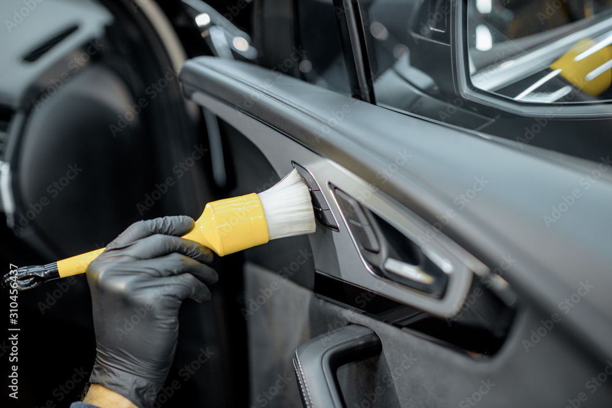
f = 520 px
The window control panel near [317, 199] is at a depth of 443 mm.
Relative to the camera, the white brush bristles near [288, 207] sits at a depth of 435 mm.
The actual distance between the yellow brush handle near [208, 231] and the white brush bristles near [288, 207] is close to 68 mm.
Checking point [15, 200] against point [562, 101], the farther from the camera turns out to be point [15, 200].
